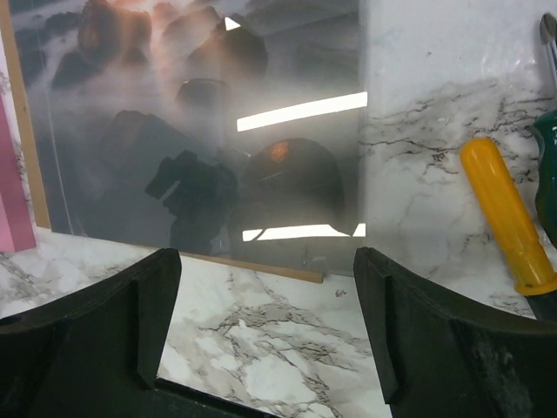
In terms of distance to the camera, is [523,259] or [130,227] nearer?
[523,259]

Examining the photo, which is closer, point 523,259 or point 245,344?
point 523,259

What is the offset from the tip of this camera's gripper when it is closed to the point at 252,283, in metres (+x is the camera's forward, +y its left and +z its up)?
(0.089, 0.013, -0.031)

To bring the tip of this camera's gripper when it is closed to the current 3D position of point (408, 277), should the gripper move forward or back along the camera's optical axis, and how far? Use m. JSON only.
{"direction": "back", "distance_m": 0.045}

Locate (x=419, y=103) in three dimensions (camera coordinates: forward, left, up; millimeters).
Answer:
(168, -69, 53)

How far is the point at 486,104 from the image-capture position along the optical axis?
155mm

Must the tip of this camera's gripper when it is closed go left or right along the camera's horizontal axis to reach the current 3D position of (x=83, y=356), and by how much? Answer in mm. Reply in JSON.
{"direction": "left", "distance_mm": 39}

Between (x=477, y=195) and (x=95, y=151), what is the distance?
0.277m

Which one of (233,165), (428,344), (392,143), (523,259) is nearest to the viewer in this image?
(428,344)

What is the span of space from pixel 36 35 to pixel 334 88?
26.7 cm

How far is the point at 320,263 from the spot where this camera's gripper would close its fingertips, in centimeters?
7.0

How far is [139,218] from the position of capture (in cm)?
27.3

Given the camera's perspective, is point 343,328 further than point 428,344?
Yes

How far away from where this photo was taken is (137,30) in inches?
9.19

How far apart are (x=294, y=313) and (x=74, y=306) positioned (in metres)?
0.164

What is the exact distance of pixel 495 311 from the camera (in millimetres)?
78

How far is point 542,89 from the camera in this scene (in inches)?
5.71

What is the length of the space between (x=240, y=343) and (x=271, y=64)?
19.5 centimetres

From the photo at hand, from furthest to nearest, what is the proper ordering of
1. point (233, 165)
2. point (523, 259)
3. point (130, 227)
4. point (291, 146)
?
point (130, 227) > point (233, 165) > point (291, 146) > point (523, 259)

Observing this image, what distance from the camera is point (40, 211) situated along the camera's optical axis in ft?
1.103

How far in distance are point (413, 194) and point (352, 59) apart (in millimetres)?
77

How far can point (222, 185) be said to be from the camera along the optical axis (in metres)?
0.230

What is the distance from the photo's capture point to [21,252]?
37.3 centimetres

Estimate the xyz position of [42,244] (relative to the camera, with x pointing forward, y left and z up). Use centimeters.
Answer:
(35.1, 24.8, -3.5)

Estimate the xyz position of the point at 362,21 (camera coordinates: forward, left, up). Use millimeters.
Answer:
(171, -41, 96)

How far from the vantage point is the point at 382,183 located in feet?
0.604
